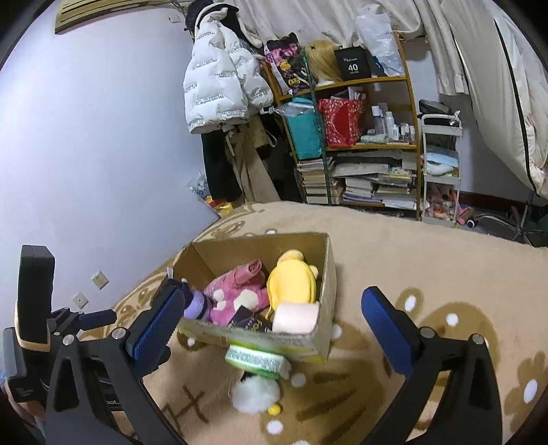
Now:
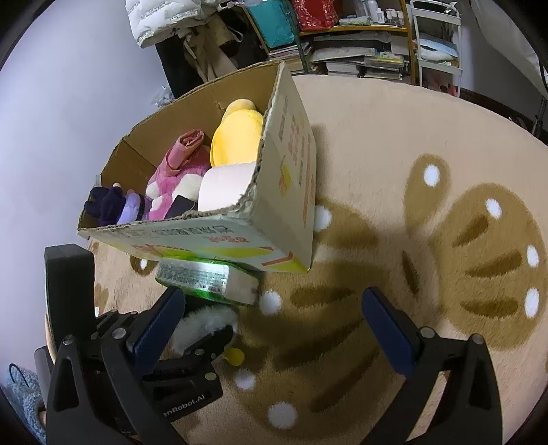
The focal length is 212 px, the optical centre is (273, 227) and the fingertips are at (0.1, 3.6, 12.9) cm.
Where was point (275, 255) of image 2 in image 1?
[311, 353]
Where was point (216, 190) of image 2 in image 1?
[287, 317]
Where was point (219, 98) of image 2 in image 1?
[280, 245]
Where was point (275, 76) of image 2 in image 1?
[324, 248]
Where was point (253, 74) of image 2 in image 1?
[308, 237]
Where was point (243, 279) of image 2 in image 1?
[286, 365]
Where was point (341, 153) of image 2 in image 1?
[353, 288]
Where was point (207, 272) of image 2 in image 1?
[267, 359]
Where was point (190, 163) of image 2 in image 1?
[249, 282]
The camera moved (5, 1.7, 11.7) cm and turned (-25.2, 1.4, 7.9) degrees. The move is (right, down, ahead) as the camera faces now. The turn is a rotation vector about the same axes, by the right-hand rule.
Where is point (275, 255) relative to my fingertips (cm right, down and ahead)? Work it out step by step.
In image 1: (311, 353)
Lens distortion: too large to triangulate
Estimated depth ~ 12.8 cm
Right of the camera = (x - centre x) * depth / focal length = (275 - 273) * 12.8 / 212 = 0.1 cm
Down from the camera = (y - centre y) * depth / focal length = (255 - 227) * 12.8 / 212 = 1.7 cm
Offset = (right, down, depth) - fingertips = (0.1, 1.7, 12.8) - (0.1, 3.6, 12.9) = (0.0, -1.9, -0.1) cm
Is that point where the fingertips would close? no
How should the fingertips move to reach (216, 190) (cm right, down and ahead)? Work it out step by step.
In image 1: (287, 317)
Lens distortion: too large to triangulate
Estimated depth ~ 12.2 cm
Right of the camera = (x - centre x) * depth / focal length = (216 - 273) * 12.2 / 212 = -3.3 cm
Down from the camera = (y - centre y) * depth / focal length = (190 - 227) * 12.2 / 212 = -2.1 cm
Offset = (right, down, depth) - fingertips = (-3.3, -2.1, 12.2) - (0.1, 3.6, 12.9) = (-3.4, -5.7, -0.7) cm
Is that point where the fingertips would close? no
